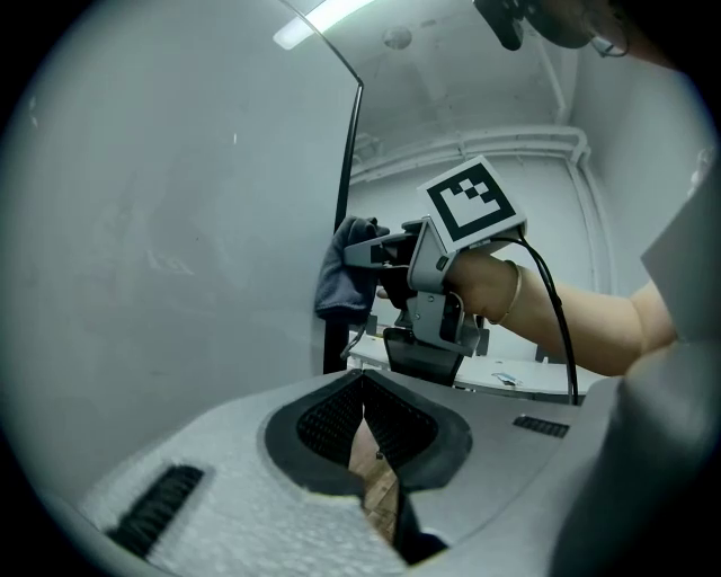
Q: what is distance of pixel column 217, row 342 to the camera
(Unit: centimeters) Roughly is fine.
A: Close to 11cm.
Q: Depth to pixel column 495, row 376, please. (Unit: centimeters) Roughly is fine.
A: Estimated at 79cm.
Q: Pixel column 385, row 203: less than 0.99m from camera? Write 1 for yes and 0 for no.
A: 0
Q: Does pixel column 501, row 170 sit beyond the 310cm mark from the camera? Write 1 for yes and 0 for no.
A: 0
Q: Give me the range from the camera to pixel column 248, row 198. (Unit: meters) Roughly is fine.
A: Roughly 0.13m.
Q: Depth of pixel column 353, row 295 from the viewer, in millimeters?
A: Looks like 196mm.
